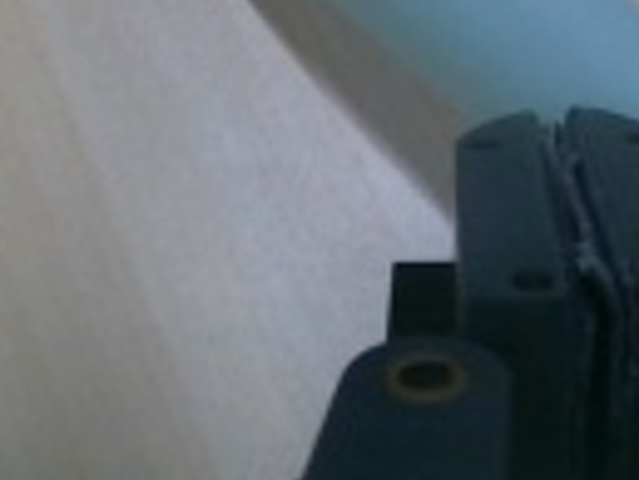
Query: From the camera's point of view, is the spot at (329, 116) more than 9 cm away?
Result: Yep
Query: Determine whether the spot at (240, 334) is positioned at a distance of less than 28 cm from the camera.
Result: Yep
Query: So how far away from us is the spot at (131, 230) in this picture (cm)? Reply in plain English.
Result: Looks like 13.1 cm.
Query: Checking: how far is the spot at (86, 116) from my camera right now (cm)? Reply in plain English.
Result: About 13.9 cm from the camera.
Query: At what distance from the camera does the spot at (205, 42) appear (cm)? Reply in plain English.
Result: It's roughly 14.2 cm from the lens.
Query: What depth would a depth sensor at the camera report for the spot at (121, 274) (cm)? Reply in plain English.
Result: It's about 12.8 cm away.
